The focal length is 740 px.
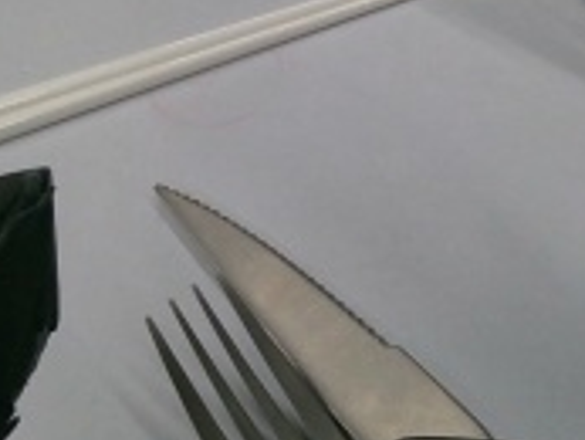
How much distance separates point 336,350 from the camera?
158 mm

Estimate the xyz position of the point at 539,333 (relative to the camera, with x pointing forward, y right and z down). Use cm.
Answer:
(15.7, 5.1, 2.3)

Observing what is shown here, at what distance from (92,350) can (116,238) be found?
0.097 feet

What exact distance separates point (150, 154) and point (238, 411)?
3.04 inches

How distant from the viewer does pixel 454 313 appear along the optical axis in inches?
6.35

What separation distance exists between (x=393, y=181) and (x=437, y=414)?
5.9 centimetres

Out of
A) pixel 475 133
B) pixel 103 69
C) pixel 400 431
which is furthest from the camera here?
pixel 103 69

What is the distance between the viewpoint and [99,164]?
0.643 ft

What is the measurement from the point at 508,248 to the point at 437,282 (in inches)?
0.73

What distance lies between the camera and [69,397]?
15.7 cm

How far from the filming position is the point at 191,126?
20.1 cm

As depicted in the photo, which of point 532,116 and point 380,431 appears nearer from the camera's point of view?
point 380,431

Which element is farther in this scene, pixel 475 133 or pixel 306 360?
pixel 475 133

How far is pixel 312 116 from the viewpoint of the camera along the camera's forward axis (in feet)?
0.652

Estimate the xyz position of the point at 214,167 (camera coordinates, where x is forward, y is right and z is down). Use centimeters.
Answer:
(19.2, -2.0, -1.4)

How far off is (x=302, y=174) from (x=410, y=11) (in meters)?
0.070

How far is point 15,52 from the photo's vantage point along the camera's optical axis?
0.226m

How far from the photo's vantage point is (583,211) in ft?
0.569

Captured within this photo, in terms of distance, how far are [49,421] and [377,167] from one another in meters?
0.096

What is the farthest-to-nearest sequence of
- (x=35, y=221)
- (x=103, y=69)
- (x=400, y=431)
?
(x=103, y=69), (x=400, y=431), (x=35, y=221)

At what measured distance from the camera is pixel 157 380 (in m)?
0.158

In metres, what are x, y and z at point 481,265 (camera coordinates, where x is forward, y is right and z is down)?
(0.167, 0.042, 0.010)

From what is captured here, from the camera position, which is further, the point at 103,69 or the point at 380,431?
the point at 103,69
